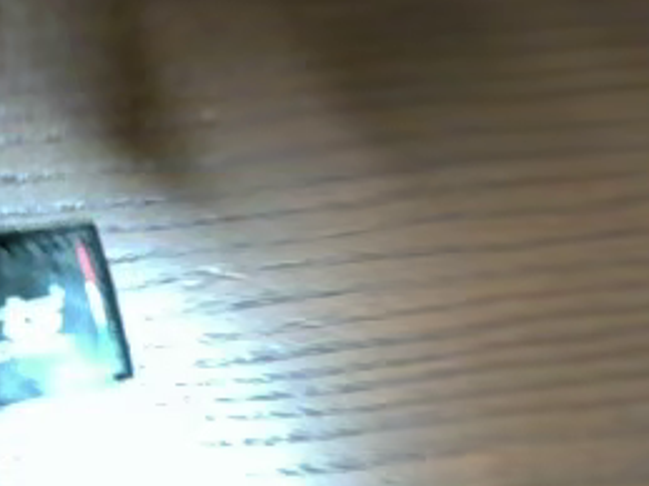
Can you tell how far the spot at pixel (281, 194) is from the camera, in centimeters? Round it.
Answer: It's 14 centimeters away.
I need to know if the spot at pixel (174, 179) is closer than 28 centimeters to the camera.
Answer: yes
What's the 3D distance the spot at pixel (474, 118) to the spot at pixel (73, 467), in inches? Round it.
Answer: Close to 4 inches.
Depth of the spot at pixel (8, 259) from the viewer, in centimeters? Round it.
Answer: That's 13 centimeters.
